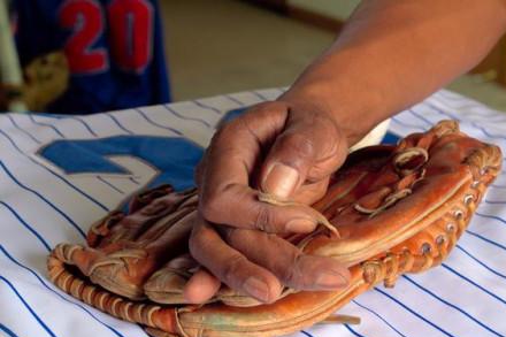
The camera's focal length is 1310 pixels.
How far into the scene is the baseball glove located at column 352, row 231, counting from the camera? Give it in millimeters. 794 millimeters
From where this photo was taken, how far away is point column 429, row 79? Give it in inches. 36.2 inches
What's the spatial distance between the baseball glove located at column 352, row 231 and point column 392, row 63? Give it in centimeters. 15.7 centimeters
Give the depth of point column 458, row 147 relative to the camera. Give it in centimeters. 87.8 centimeters
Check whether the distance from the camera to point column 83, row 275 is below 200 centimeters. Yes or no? Yes
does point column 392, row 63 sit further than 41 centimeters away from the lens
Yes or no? Yes
